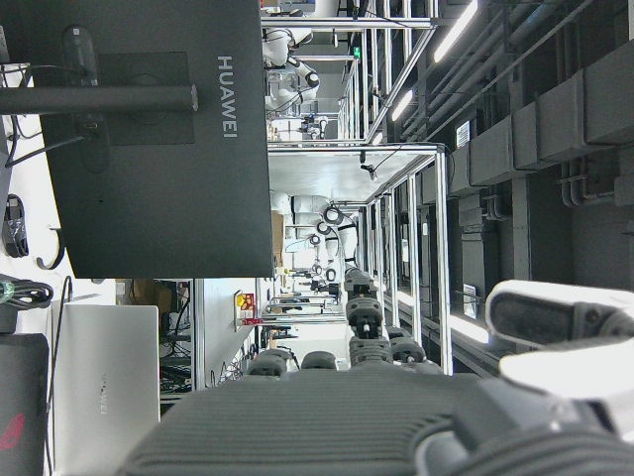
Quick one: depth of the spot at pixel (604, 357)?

3.3 in.

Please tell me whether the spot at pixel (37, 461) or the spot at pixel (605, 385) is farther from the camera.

The spot at pixel (37, 461).

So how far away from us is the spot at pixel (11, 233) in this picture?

26.5 in.

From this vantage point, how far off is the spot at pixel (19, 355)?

25.4 in.

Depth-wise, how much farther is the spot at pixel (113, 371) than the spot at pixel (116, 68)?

6.7 in.

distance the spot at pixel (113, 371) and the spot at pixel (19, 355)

6.8 in.

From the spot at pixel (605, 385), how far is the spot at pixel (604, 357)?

0.4 in.

